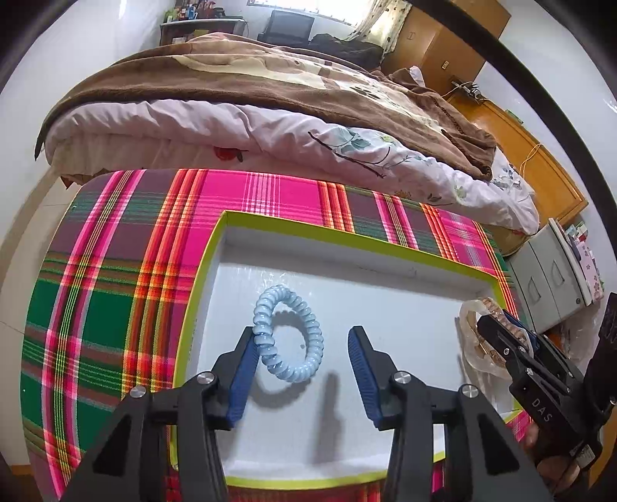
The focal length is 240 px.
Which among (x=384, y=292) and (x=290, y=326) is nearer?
(x=290, y=326)

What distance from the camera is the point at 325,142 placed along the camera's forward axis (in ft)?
1.398

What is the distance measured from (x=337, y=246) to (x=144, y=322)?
140 millimetres

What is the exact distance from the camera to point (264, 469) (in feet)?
0.318

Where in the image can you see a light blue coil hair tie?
[314, 336]

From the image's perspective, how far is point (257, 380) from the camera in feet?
0.410

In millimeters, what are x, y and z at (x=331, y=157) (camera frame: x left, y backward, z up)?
(-52, -441, 227)

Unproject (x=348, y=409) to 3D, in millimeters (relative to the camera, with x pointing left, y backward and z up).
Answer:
(-26, -128, -87)

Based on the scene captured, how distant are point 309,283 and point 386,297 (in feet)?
0.209

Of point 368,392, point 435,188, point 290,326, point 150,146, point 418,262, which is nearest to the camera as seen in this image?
point 368,392

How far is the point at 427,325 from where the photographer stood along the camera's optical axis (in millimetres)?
178

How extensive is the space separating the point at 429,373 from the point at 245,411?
138 millimetres

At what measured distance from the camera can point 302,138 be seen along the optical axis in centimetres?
41.4

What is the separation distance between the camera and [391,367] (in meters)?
0.085

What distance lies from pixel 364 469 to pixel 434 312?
0.468 feet

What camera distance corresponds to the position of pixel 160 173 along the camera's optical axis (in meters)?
0.185

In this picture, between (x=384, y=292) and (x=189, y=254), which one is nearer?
(x=189, y=254)

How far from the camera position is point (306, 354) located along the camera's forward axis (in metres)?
0.137
